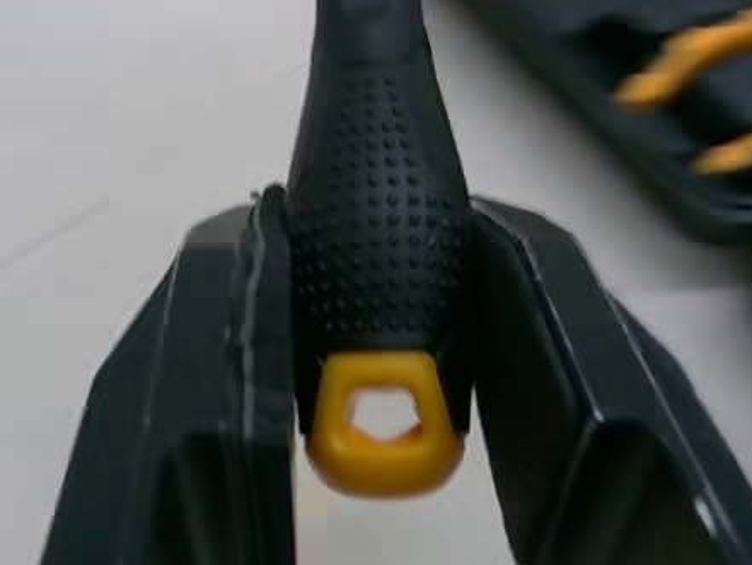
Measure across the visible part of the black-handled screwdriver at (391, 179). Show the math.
Physical size ≈ 2.2 cm
Edge pixels: (287, 186), (463, 175)
Size in pixels = √((463 - 287)² + (186 - 175)²) = 176 px
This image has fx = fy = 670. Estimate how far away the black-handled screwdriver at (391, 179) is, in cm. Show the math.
Distance from the camera = focal length × physical size / size in pixels = 670 × 2.2 / 176 = 8.4 cm
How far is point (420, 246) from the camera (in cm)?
7.8
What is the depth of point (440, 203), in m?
0.081
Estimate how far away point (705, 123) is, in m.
0.227
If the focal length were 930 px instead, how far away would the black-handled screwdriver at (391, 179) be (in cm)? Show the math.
Distance from the camera = focal length × physical size / size in pixels = 930 × 2.2 / 176 = 11.6 cm
